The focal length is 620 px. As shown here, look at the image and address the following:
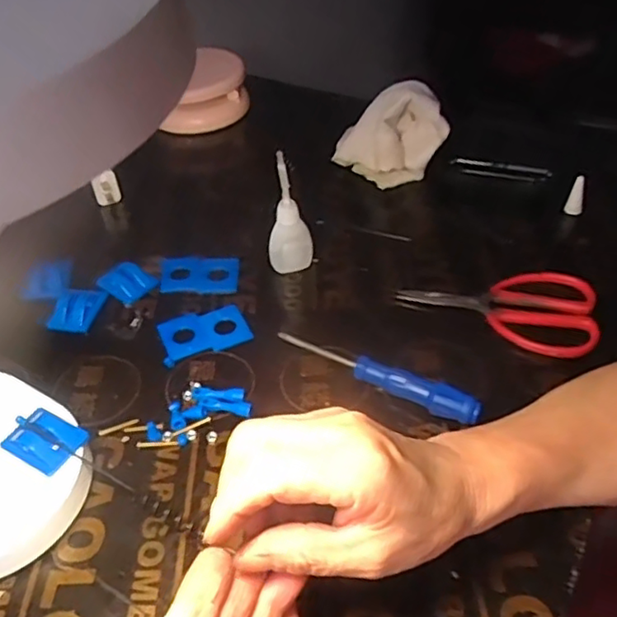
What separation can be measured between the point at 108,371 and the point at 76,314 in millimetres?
70

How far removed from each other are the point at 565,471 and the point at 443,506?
0.272 feet

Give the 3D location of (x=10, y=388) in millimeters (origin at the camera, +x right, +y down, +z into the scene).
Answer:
(-198, 53, 412)

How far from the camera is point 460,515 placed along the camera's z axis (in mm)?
287

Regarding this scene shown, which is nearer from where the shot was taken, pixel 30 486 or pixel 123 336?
pixel 30 486

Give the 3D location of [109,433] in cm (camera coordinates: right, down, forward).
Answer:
(-13.3, 8.3, 41.4)

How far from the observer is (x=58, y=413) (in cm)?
39.9

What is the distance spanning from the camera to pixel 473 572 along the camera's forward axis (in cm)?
34.0

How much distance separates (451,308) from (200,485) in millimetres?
231

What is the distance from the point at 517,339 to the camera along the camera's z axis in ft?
1.481

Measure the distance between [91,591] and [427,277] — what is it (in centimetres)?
32.9

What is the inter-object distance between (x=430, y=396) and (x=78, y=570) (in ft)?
0.771

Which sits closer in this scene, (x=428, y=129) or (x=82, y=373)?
(x=82, y=373)

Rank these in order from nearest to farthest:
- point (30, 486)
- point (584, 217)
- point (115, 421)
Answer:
point (30, 486)
point (115, 421)
point (584, 217)

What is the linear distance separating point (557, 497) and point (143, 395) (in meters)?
0.274

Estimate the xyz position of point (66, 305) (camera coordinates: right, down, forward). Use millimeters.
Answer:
(-196, -2, 503)

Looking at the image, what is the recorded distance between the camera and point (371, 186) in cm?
61.0

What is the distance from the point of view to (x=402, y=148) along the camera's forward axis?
22.97 inches

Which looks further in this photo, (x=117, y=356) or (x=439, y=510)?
(x=117, y=356)

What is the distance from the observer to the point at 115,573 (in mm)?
347

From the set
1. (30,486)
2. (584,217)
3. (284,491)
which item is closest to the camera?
(284,491)

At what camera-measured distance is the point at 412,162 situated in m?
0.595

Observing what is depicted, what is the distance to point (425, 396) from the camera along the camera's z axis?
41.0 centimetres
